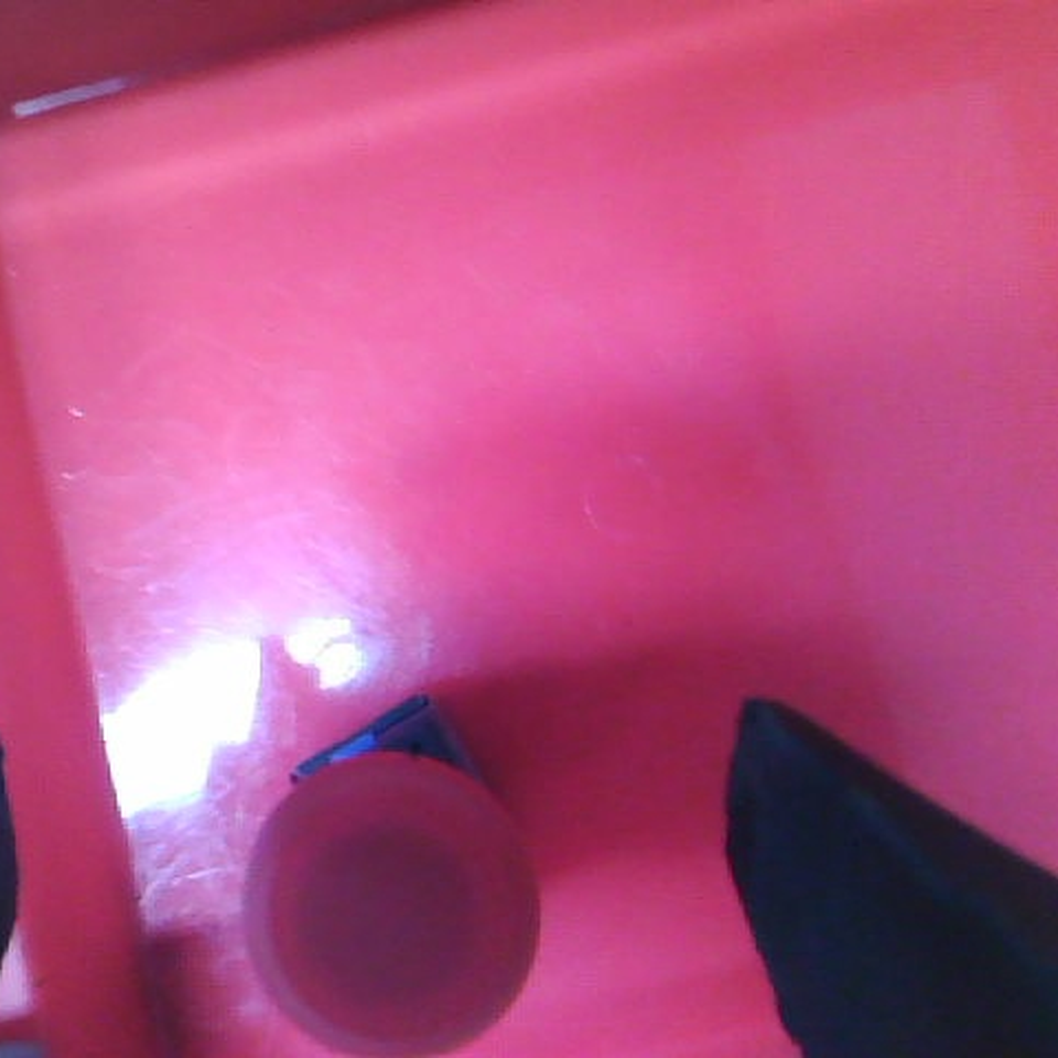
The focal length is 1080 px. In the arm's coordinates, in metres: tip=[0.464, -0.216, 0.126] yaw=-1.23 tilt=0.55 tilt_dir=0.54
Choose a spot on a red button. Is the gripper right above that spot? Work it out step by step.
Red button: pixel (393, 907)
Where the gripper would land: (400, 784)
Error right in the picture ≈ -0.002 m
Error up in the picture ≈ -0.014 m
Picture right, in the arm's axes = (cos(yaw), sin(yaw)) = (cos(-1.23), sin(-1.23)) = (0.334, -0.942)
Picture up, in the arm's axes = (-sin(yaw), cos(yaw)) = (0.942, 0.334)
Move = error right · picture right + error up · picture up = -0.002 · (0.334, -0.942) + (-0.014) · (0.942, 0.334) = (-0.014, -0.003) m
Goal = tip + move = (0.464, -0.216) + (-0.014, -0.003) = (0.450, -0.219) m
Distance to move = √((-0.014)² + (-0.003)²) = 0.014 m
Lined up (within 0.02 m)? 0.014 < 0.02, so yes
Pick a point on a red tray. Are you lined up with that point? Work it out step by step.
Red tray: pixel (545, 400)
Where the gripper would land: (400, 784)
Error right in the picture ≈ 0.024 m
Error up in the picture ≈ 0.069 m
Picture right, in the arm's axes = (cos(yaw), sin(yaw)) = (cos(-1.23), sin(-1.23)) = (0.334, -0.942)
Picture up, in the arm's axes = (-sin(yaw), cos(yaw)) = (0.942, 0.334)
Move = error right · picture right + error up · picture up = 0.024 · (0.334, -0.942) + 0.069 · (0.942, 0.334) = (0.073, 0.000) m
Goal = tip + move = (0.464, -0.216) + (0.073, 0.000) = (0.537, -0.216) m
Distance to move = √(0.073² + 0.000²) = 0.073 m
Lined up (within 0.02 m)? 0.073 ≥ 0.02, so no
